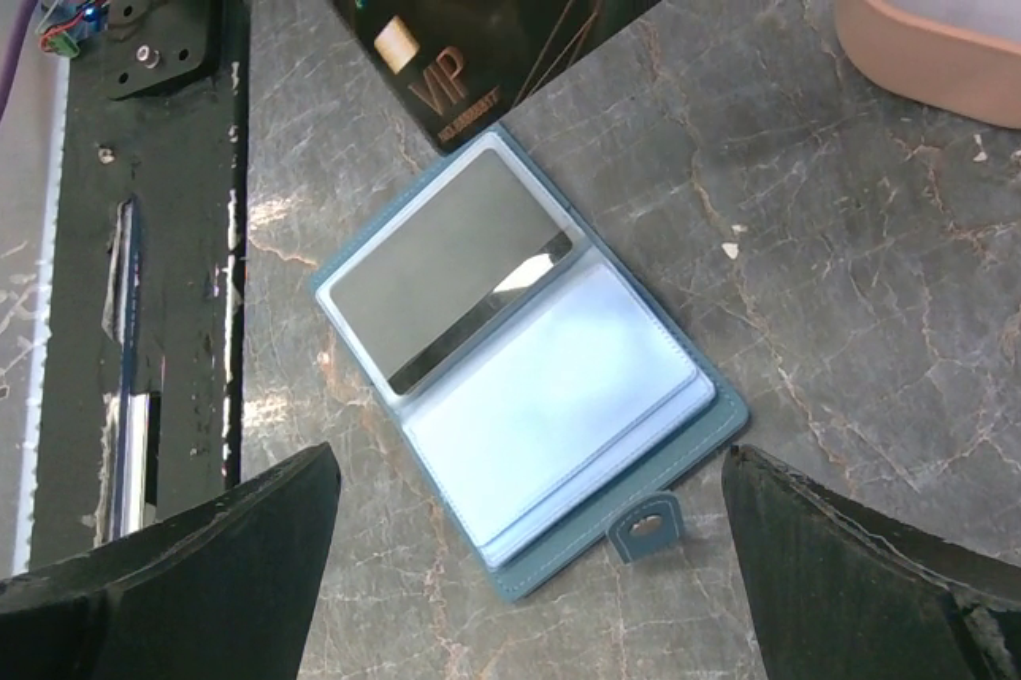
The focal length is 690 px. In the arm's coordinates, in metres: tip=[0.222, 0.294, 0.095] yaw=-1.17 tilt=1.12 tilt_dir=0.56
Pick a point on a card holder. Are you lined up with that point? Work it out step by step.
Card holder: at (569, 408)
Going straight down, the gripper lands at: (607, 481)
Offset right in the image ≈ -0.012 m
Offset up in the image ≈ 0.025 m
Image right, in the arm's axes = (cos(yaw), sin(yaw)) = (cos(-1.17), sin(-1.17)) = (0.390, -0.921)
Image up, in the arm's axes = (-sin(yaw), cos(yaw)) = (0.921, 0.390)
Move = offset right · image right + offset up · image up = -0.012 · (0.390, -0.921) + 0.025 · (0.921, 0.390) = (0.018, 0.021) m
New position = tip + move = (0.222, 0.294) + (0.018, 0.021) = (0.240, 0.315) m
Length of the move = √(0.018² + 0.021²) = 0.028 m
Lined up (within 0.02 m)? 0.028 ≥ 0.02, so no
